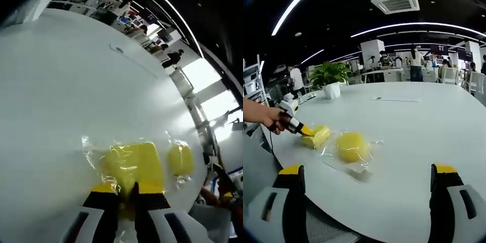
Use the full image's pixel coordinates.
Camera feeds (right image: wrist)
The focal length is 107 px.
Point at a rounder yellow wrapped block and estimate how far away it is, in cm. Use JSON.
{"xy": [352, 147], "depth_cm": 24.0}
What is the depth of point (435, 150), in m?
0.220
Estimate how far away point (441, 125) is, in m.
0.303
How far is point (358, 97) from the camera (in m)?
0.743
